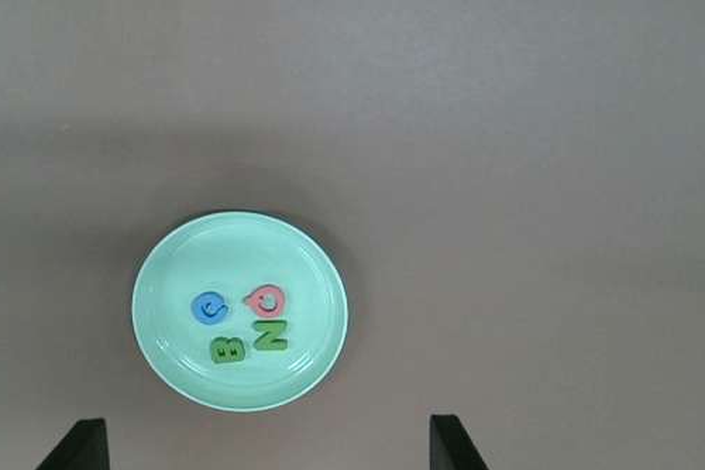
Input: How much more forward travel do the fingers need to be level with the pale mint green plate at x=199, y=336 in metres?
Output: About 0.359 m along the axis.
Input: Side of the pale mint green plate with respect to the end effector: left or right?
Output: I'd say left.
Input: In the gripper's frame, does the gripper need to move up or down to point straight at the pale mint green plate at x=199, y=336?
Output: Move the gripper down.
